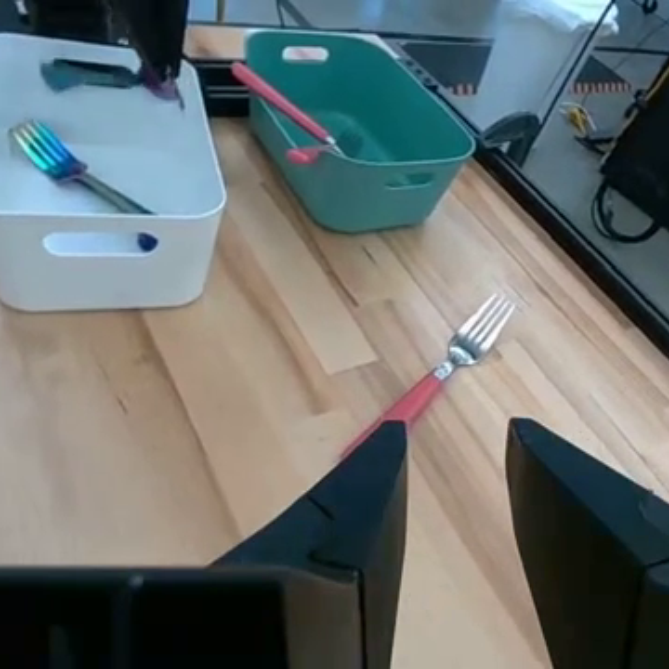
Input: Can you tell me whether the green bin at [370, 192] or the white bin at [65, 261] is farther from the gripper's fingertips?
Output: The green bin
Input: Which way along the image's horizontal axis does the green bin at [370, 192] need to go to meet the red-handled fork at [471, 344]? Reply with left or right.
Output: Right
Input: Hey, in this wrist-cam shot, is the red-handled fork at [471, 344] down or up from the green bin at [370, 192]?
Output: Down
